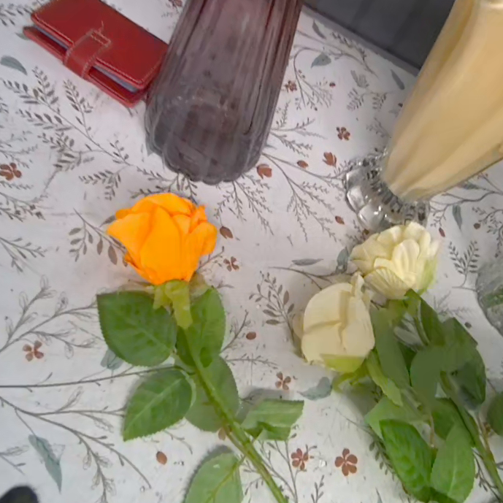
In this shot, the vertical image direction of the orange rose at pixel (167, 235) with respect to the red wallet is down.
To bring the red wallet to the horizontal middle of the image, push it to the right.
To be in the horizontal centre of the wrist-camera image, the orange rose would need to be nudged to the right.
